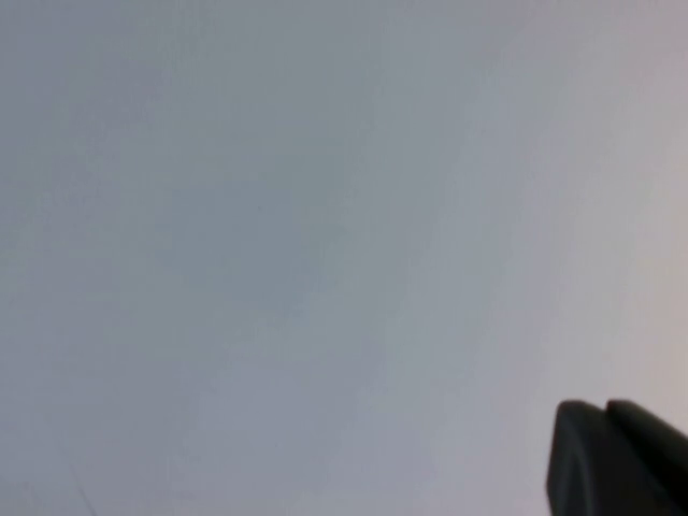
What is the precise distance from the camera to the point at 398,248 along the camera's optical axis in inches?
20.74

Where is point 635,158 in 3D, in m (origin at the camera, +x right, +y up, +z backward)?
(0.238, 0.092, -0.532)

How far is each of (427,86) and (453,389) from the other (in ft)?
0.82

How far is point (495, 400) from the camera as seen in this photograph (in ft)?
1.84

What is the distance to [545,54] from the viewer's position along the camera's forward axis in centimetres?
50.6

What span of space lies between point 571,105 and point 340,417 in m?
0.32

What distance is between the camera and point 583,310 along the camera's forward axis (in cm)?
55.5

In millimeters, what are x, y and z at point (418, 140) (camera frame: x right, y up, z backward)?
(60, 103, -511)

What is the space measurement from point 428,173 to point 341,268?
0.10 meters

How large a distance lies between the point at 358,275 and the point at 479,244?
0.10 meters

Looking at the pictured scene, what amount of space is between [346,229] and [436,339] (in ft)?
0.40

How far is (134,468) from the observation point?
54.3 cm

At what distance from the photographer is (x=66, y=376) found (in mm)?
521

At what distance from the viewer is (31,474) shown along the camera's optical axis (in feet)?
1.76

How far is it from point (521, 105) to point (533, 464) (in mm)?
308

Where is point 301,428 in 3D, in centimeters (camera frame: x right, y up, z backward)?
(-3.4, -13.2, -55.0)

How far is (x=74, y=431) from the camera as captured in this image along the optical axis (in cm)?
53.1

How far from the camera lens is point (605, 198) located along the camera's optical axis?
0.54 m
